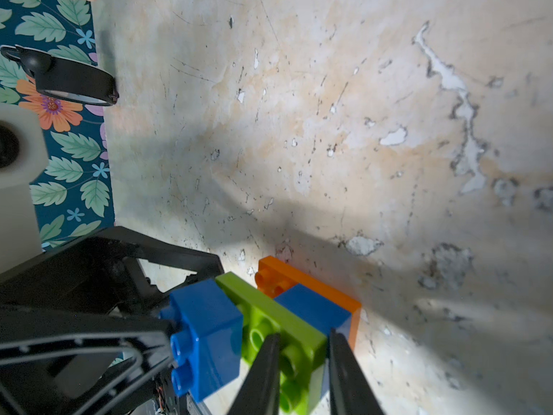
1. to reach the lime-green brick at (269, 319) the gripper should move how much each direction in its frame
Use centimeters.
1.1 cm to the left / 1.2 cm up / 0.3 cm forward
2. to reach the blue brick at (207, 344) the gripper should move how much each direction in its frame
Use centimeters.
3.3 cm to the left / 0.8 cm up / 0.5 cm back
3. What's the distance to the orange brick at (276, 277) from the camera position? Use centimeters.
13.0 cm
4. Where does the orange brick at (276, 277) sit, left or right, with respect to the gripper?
left
